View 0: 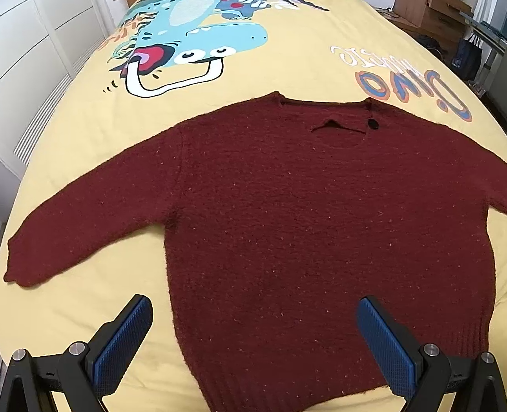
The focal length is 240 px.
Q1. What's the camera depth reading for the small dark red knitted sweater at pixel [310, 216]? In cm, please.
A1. about 28.6 cm

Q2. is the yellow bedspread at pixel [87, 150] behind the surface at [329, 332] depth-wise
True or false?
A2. true

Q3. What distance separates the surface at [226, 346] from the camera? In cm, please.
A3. about 22.7 cm

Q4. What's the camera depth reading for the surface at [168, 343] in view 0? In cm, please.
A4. about 23.0 cm

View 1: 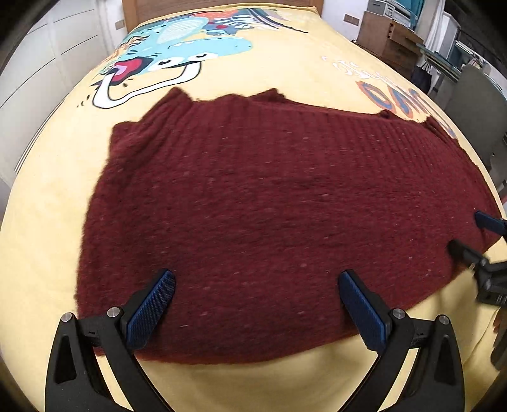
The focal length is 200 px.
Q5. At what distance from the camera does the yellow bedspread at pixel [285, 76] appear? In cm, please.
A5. about 23.9 cm

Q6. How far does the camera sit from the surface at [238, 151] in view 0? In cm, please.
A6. about 33.6 cm

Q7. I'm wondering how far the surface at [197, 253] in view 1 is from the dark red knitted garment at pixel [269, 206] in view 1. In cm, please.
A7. about 5.4 cm

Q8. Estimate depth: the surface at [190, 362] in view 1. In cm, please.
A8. about 8.6 cm

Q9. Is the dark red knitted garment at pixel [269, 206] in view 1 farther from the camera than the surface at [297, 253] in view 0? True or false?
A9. false

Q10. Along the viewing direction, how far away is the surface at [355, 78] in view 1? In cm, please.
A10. about 26.9 cm

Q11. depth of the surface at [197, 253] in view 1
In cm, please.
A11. about 11.1 cm

